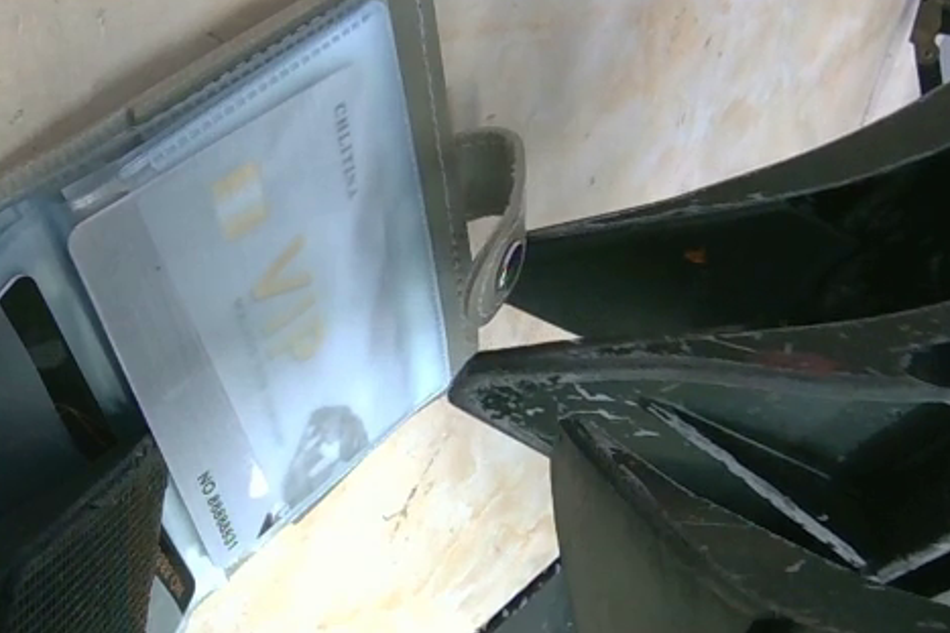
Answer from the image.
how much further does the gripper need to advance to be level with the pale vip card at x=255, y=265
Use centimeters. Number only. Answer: 1.7
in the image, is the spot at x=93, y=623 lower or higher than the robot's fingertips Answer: lower
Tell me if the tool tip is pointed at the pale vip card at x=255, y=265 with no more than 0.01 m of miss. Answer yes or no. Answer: no
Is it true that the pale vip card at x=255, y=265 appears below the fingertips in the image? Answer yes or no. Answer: no
